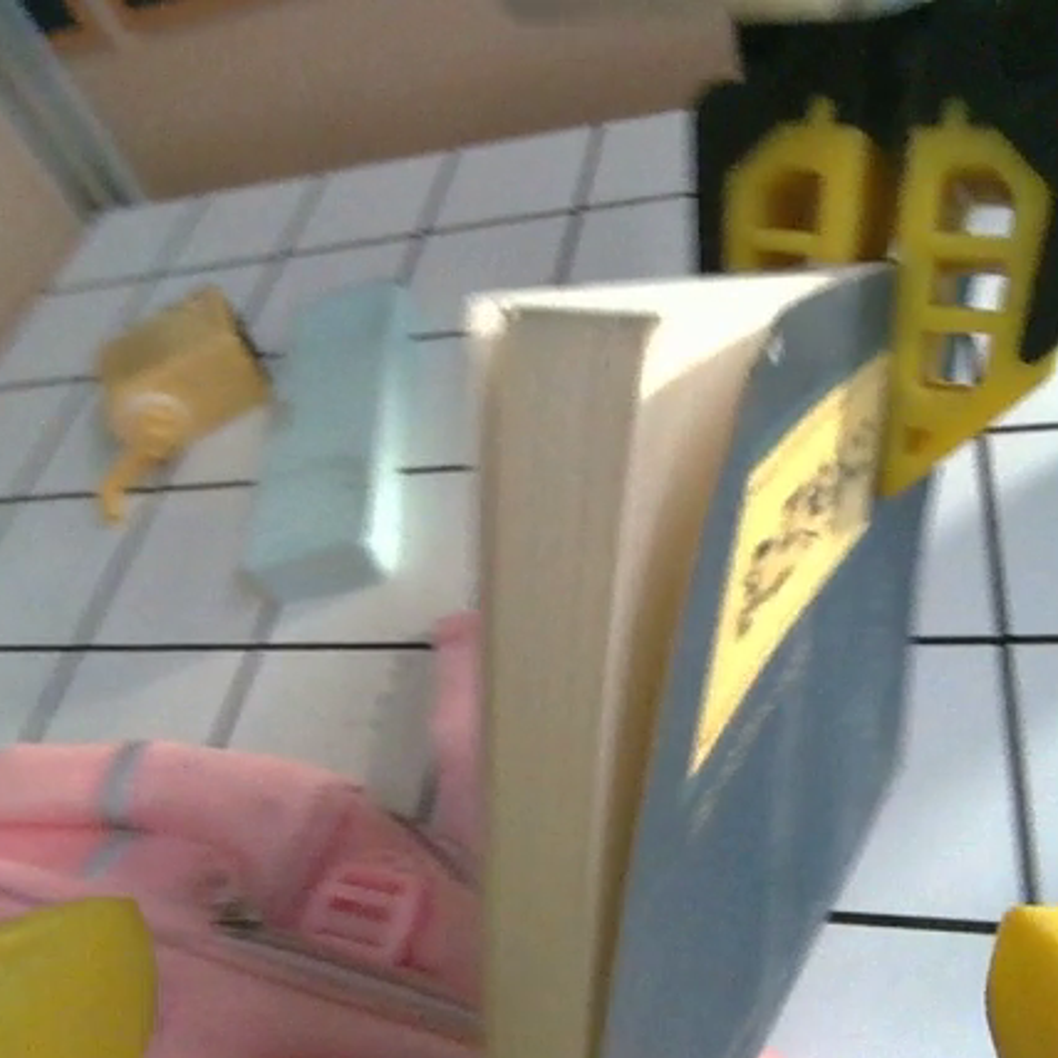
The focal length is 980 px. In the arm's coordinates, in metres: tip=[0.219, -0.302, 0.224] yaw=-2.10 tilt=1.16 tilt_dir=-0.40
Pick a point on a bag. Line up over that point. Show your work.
Bag: pixel (142, 868)
Going straight down, the gripper lands at: (570, 957)
Offset right in the picture ≈ -0.201 m
Offset up in the picture ≈ 0.108 m
Picture right, in the arm's axes = (cos(yaw), sin(yaw)) = (cos(-2.10), sin(-2.10)) = (-0.505, -0.863)
Picture up, in the arm's axes = (-sin(yaw), cos(yaw)) = (0.863, -0.505)
Move = offset right × picture right + offset up × picture up = -0.201 × (-0.505, -0.863) + 0.108 × (0.863, -0.505) = (0.195, 0.119) m
New position = tip + move = (0.219, -0.302) + (0.195, 0.119) = (0.414, -0.183) m
Length of the move = √(0.195² + 0.119²) = 0.228 m
Lined up to begin with (within 0.02 m)? 0.228 ≥ 0.02, so no
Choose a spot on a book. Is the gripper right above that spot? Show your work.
Book: pixel (759, 747)
Going straight down, the gripper lands at: (570, 957)
Offset right in the picture ≈ 0.019 m
Offset up in the picture ≈ 0.032 m
Picture right, in the arm's axes = (cos(yaw), sin(yaw)) = (cos(-2.10), sin(-2.10)) = (-0.505, -0.863)
Picture up, in the arm's axes = (-sin(yaw), cos(yaw)) = (0.863, -0.505)
Move = offset right × picture right + offset up × picture up = 0.019 × (-0.505, -0.863) + 0.032 × (0.863, -0.505) = (0.018, -0.033) m
New position = tip + move = (0.219, -0.302) + (0.018, -0.033) = (0.237, -0.335) m
Length of the move = √(0.018² + (-0.033)²) = 0.038 m
Lined up (within 0.02 m)? 0.038 ≥ 0.02, so no
